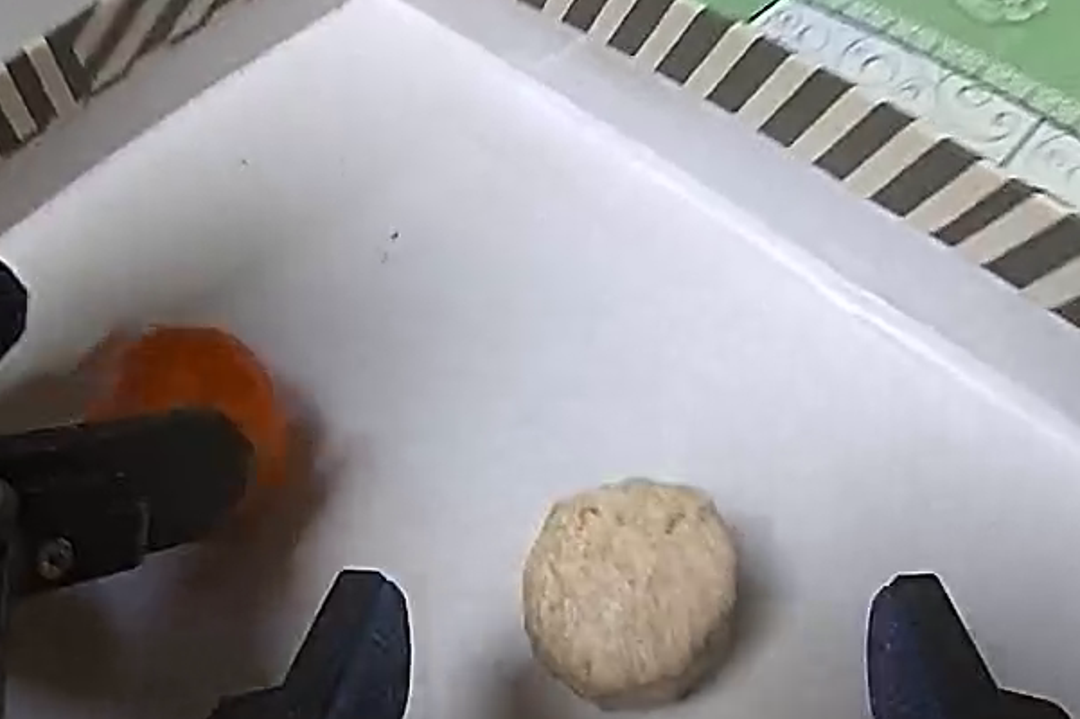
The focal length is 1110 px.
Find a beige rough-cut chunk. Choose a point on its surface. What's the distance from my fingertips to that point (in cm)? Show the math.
Where the fingertips would meet: pixel (640, 616), depth ≈ 12.9 cm
Beige rough-cut chunk: pixel (626, 572), depth ≈ 13.8 cm
Forward = object depth - fingertip depth = 13.8 - 12.9 = 0.9 cm
Right of the fingertips ≈ -0.2 cm
Down from the fingertips ≈ -0.3 cm
Total distance = √(forward² + right² + down²) = √(0.9² + (-0.2)² + (-0.3)²) = 1.0 cm
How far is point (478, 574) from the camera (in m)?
0.161
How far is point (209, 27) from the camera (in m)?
0.228
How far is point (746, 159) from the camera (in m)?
0.192
